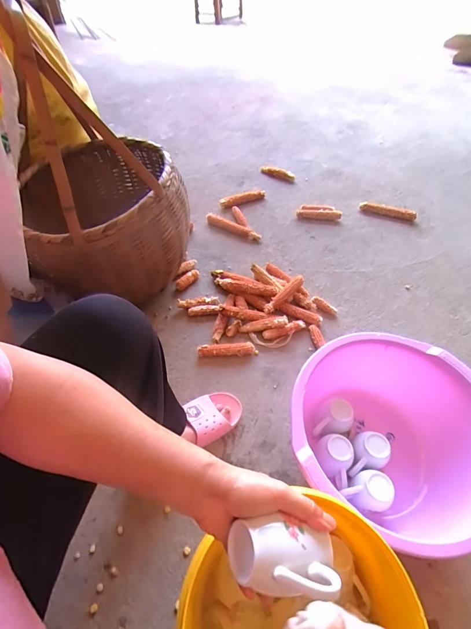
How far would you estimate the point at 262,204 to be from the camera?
120.9 cm

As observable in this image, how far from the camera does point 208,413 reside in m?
0.68

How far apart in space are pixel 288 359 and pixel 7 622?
26.78 inches

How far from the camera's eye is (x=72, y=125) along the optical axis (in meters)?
0.79

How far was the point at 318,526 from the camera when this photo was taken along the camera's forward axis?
0.960 ft

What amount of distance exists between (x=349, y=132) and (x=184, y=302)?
1.28 m

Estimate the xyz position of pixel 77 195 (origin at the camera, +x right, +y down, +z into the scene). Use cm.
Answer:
(-46.6, -35.1, 95.1)

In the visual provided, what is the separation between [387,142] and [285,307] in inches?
45.36

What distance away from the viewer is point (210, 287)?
959 mm

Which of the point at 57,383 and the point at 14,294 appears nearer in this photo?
the point at 57,383

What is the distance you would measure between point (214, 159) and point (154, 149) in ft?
1.97

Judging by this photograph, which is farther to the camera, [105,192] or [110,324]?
[105,192]

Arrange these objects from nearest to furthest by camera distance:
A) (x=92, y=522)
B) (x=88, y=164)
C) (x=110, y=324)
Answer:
(x=110, y=324) → (x=92, y=522) → (x=88, y=164)

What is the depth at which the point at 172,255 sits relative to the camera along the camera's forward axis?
2.484ft

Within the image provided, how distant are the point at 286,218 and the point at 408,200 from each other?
50.5 centimetres

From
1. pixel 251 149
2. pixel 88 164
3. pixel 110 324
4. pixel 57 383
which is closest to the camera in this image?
pixel 57 383

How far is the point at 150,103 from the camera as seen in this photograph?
5.277 feet

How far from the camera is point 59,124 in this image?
78.6cm

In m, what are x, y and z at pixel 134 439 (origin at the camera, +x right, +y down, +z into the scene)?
(-0.087, 0.107, 0.277)

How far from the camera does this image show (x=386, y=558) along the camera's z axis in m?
0.39

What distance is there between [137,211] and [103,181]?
0.38m

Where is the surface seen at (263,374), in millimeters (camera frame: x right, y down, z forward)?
(69, 147, 790)

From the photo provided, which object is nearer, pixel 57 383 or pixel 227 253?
pixel 57 383
